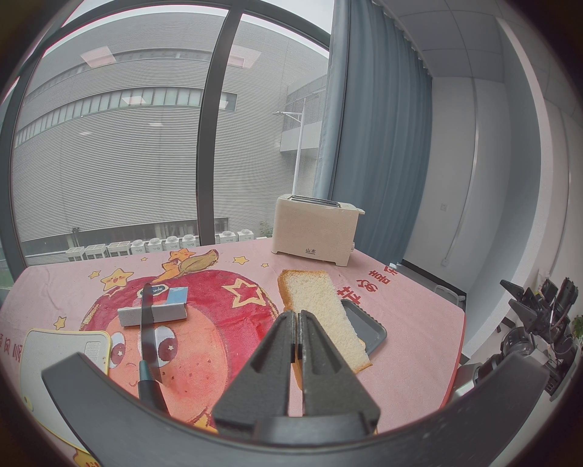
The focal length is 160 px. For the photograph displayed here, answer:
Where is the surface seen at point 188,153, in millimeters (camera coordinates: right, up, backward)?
(-441, 348, -567)

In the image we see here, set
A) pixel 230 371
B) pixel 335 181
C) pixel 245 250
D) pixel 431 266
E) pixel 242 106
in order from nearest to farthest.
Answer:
pixel 230 371 → pixel 245 250 → pixel 242 106 → pixel 335 181 → pixel 431 266

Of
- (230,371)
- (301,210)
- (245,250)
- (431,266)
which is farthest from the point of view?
(431,266)

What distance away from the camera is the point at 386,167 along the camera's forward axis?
105.6 centimetres

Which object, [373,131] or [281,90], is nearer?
[281,90]

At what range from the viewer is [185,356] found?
162 millimetres

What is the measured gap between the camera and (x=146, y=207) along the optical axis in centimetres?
54.6

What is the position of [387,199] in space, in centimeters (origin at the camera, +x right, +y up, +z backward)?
(80.5, 29.4, -119.6)

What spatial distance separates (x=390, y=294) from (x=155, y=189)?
3.001 ft

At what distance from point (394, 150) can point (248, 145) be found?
1109 millimetres

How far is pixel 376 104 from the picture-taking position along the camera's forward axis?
0.785 meters

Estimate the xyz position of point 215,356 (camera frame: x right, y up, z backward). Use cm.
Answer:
(-10.3, -16.5, -17.4)

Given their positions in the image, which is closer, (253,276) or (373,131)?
(253,276)

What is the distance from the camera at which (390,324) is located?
25.2 cm

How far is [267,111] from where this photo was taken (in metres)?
0.656

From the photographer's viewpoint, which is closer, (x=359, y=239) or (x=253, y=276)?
(x=253, y=276)

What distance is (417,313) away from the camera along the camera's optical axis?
0.908ft

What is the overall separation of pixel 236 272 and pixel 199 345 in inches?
7.60

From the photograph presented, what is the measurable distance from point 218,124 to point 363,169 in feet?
2.443

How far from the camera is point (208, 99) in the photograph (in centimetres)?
48.6

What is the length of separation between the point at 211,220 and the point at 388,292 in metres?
0.723

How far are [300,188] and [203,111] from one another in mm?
634

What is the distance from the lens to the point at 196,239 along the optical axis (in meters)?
0.702
